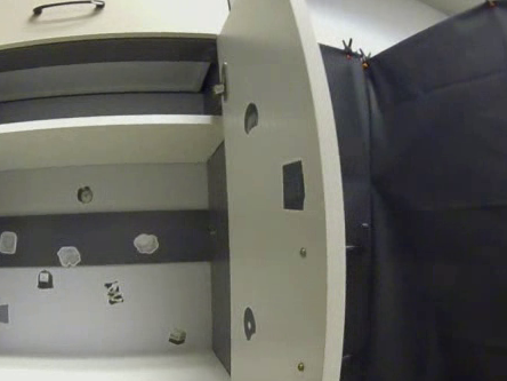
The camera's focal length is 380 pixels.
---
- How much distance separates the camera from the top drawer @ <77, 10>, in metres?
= 0.478
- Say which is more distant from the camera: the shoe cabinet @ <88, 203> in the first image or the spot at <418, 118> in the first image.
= spot at <418, 118> in the first image
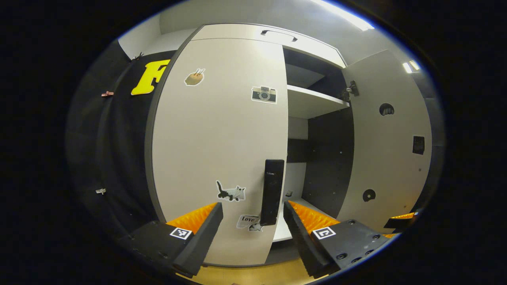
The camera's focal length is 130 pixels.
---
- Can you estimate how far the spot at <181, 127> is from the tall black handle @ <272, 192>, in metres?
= 0.199
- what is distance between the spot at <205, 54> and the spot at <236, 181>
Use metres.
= 0.315
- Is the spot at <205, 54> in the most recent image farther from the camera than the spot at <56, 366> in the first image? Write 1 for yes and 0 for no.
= 0
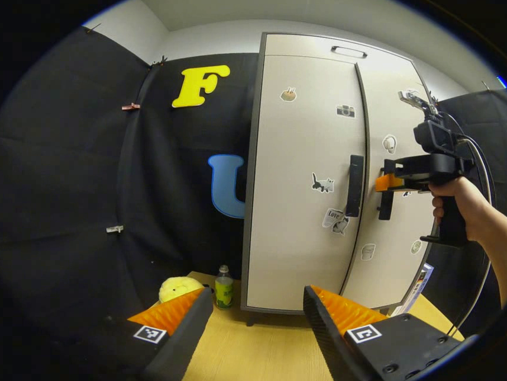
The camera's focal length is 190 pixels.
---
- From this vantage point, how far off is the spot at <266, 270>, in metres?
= 0.448
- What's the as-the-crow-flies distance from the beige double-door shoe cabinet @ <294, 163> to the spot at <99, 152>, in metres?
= 0.825
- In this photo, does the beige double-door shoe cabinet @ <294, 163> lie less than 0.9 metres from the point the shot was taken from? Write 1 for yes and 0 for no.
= 1
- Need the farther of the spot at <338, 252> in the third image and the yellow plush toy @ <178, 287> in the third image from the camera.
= yellow plush toy @ <178, 287> in the third image
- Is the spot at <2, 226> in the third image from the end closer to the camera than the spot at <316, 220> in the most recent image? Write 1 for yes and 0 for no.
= 0
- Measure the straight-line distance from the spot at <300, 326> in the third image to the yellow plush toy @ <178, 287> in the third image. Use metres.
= 0.468
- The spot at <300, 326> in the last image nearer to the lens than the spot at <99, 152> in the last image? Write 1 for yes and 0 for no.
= 1
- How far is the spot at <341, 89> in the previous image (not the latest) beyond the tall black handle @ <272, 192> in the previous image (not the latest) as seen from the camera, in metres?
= 0.120
